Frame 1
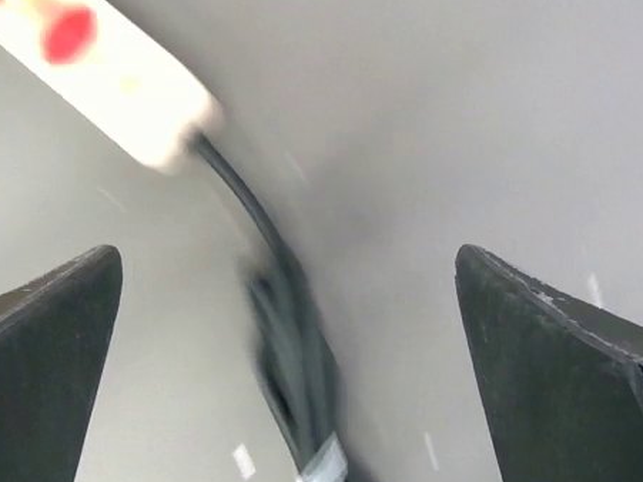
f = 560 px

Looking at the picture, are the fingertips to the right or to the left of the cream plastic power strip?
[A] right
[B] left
[A]
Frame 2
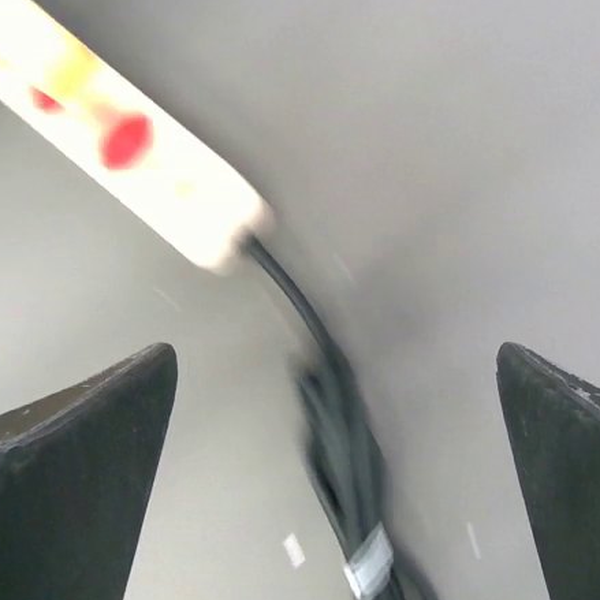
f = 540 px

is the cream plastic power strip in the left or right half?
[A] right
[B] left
[B]
